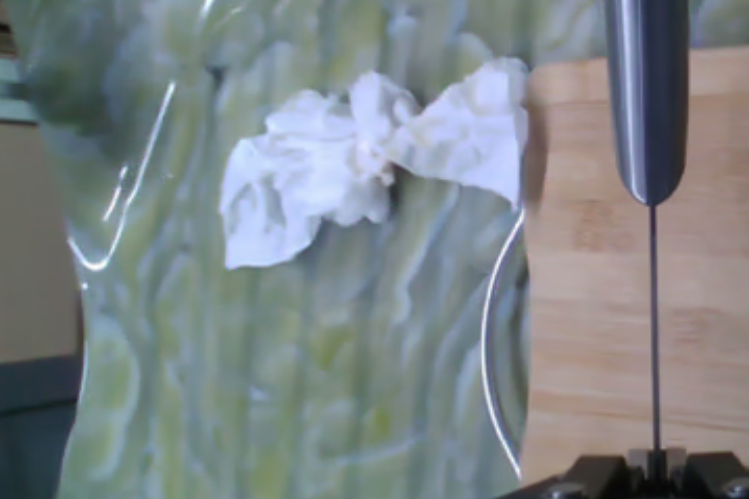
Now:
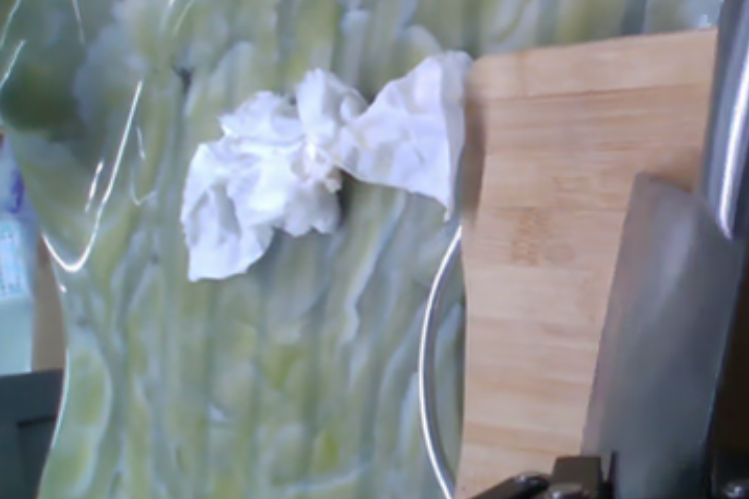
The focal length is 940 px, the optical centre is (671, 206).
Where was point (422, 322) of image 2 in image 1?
[481, 301]
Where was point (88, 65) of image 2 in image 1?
[119, 62]
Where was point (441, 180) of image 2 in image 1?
[506, 175]
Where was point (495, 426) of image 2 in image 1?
[561, 394]
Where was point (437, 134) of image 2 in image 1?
[501, 134]
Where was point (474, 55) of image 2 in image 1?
[529, 62]
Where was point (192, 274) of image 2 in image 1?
[230, 262]
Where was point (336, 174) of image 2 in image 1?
[390, 168]
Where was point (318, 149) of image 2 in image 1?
[373, 145]
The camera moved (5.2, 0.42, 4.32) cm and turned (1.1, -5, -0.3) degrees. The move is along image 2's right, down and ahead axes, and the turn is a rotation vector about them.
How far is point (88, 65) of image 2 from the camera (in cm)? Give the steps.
In image 1: (119, 62)
Lens distortion: small
Without the rotation = (119, 62) rotated by (-1.1, 5, 0.3) degrees = (226, 84)
Shift in x = 226 - 88 = 138 px
Pixels from centre = 226 - 671 = -445 px
Depth = (focal length * move right - pixels from centre * move ahead) / shift = (940 * 5.2 - (-445) * 4.32) / 138 = (4888 - (-1922.4)) / 138 = 6810.4 / 138 = 49.4 cm
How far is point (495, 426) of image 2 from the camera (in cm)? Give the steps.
In image 1: (561, 394)
Lens distortion: small
Without the rotation = (561, 394) rotated by (-1.1, 5, 0.3) degrees = (642, 411)
Shift in x = 642 - 495 = 147 px
Pixels from centre = 642 - 671 = -29 px
Depth = (focal length * move right - pixels from centre * move ahead) / shift = (940 * 5.2 - (-29) * 4.32) / 147 = (4888 - (-125.28)) / 147 = 5013.28 / 147 = 34.1 cm
